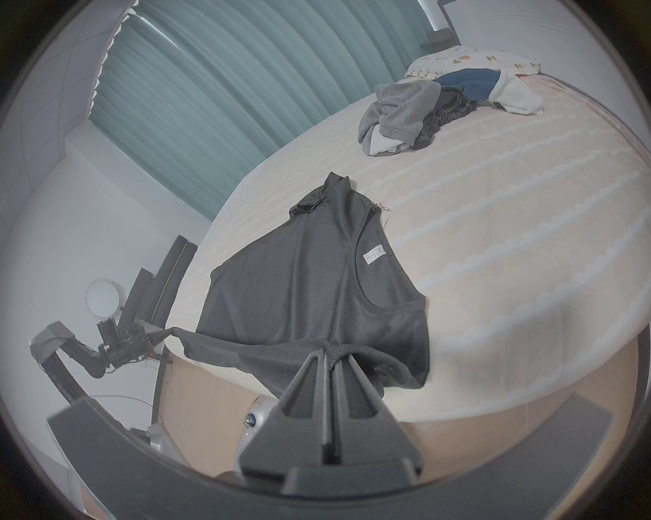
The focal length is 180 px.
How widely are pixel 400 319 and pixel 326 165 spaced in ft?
1.689

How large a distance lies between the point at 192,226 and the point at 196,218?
150 millimetres

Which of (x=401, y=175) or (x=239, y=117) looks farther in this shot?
(x=239, y=117)

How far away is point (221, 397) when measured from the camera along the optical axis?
2.815ft

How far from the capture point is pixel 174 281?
180.6 centimetres

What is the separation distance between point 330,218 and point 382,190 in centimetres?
11.7

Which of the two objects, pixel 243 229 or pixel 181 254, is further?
pixel 181 254

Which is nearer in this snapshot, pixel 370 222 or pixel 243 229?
pixel 370 222

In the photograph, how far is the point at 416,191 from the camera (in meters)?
0.269

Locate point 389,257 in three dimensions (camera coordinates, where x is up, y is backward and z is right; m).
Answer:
(0.004, -0.240, 0.091)

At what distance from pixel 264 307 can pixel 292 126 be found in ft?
5.427

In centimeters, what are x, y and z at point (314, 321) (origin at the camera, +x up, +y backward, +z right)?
(-8.9, -24.8, -1.5)

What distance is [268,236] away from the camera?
476 millimetres

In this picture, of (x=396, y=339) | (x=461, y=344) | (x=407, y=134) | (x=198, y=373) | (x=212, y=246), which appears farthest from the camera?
(x=198, y=373)

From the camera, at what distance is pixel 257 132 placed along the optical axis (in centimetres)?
137.5

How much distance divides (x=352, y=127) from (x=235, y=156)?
153.3 centimetres

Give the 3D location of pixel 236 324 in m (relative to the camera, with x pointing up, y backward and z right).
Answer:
(-0.143, -0.353, -0.198)

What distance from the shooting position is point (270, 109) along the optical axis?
47.25 inches

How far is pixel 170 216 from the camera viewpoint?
1.870 m

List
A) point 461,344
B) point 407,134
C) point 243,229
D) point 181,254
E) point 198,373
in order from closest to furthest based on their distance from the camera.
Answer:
1. point 461,344
2. point 407,134
3. point 243,229
4. point 198,373
5. point 181,254

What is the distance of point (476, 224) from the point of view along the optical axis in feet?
0.600

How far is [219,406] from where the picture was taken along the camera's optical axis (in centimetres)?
83.2

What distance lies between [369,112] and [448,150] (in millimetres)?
249
